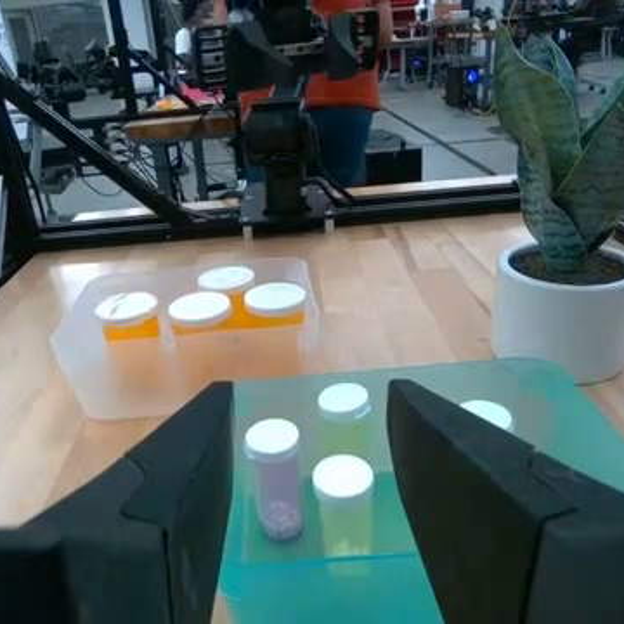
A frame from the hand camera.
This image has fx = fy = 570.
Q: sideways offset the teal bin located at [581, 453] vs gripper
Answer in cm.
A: 12.9 centimeters to the right
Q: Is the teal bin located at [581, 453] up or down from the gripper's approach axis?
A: down
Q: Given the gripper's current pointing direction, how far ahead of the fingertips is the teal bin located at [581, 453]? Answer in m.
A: 0.115 meters
